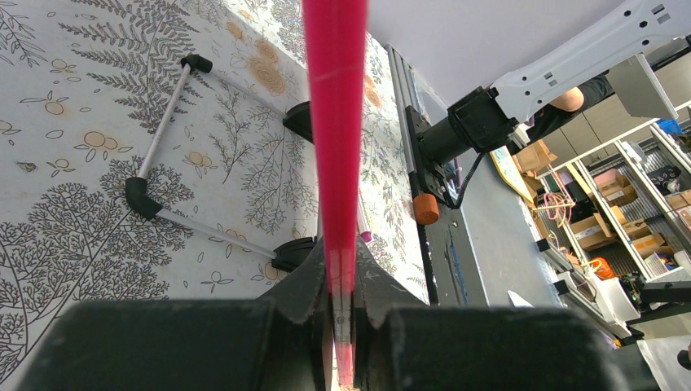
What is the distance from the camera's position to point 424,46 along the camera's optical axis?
765 millimetres

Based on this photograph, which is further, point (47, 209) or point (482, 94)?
point (482, 94)

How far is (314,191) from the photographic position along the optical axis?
1.060 ft

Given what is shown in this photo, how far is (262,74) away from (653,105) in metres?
1.098

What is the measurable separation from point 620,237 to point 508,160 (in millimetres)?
3101

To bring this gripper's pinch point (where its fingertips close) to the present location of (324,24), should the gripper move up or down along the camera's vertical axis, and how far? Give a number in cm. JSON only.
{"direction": "up", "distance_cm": 3.9}

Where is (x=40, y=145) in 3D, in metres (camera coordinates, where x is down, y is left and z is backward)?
(-0.027, 0.157, -0.177)

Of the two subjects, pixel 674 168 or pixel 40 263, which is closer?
pixel 40 263

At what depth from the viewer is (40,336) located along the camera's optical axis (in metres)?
0.143

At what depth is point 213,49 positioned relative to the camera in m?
0.315

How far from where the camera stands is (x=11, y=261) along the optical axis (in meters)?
0.148

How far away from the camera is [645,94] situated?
3.074ft

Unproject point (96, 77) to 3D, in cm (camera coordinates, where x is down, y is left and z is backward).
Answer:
(-7.6, 15.8, -21.8)

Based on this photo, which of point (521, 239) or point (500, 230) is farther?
point (521, 239)

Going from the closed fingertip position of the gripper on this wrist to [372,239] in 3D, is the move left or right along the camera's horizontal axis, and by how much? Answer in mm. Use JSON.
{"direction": "right", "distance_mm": 28}

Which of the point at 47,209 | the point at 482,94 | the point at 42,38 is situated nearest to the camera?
the point at 47,209

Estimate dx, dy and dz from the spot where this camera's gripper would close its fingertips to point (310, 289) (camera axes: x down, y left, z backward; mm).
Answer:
(4, 7, 62)

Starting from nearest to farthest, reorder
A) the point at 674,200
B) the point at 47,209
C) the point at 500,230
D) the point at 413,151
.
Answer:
the point at 47,209 → the point at 413,151 → the point at 500,230 → the point at 674,200

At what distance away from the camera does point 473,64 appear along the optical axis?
0.801 meters

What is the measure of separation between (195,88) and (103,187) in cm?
11.9

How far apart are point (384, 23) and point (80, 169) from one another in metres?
0.677

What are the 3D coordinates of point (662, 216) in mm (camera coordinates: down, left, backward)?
(157, -2906, -3189)

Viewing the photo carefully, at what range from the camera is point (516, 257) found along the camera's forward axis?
26.33 inches

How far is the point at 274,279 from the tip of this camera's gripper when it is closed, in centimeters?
11.1

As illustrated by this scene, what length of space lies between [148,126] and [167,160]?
1.03 inches

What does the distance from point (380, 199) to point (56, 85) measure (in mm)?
298

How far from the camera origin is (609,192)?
3.620 meters
